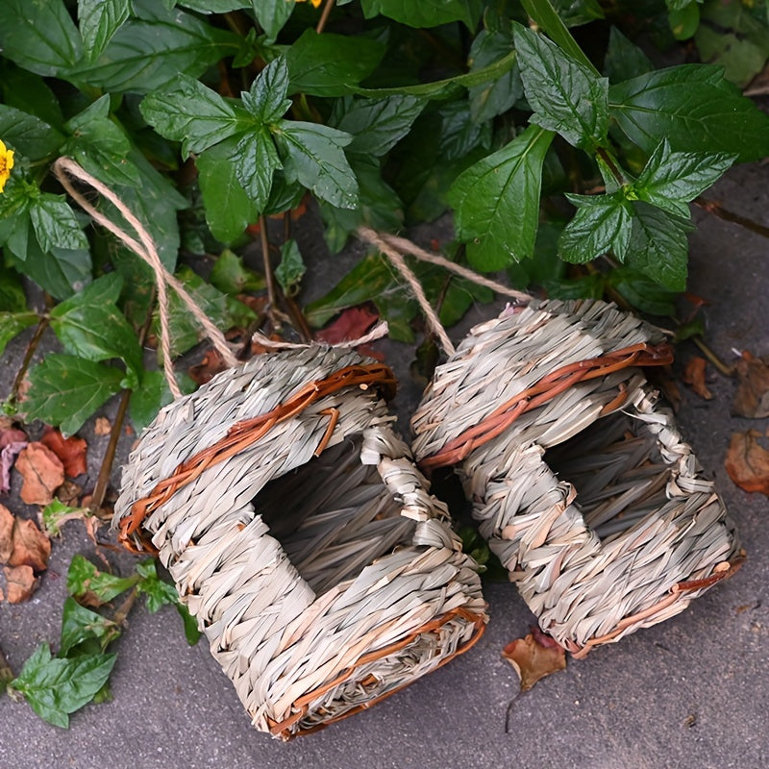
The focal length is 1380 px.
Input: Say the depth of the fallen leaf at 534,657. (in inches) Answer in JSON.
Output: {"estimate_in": 21.9}
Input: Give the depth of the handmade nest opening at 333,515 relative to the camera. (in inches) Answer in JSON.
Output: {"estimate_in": 20.9}
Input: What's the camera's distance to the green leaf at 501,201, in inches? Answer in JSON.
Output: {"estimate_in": 20.6}
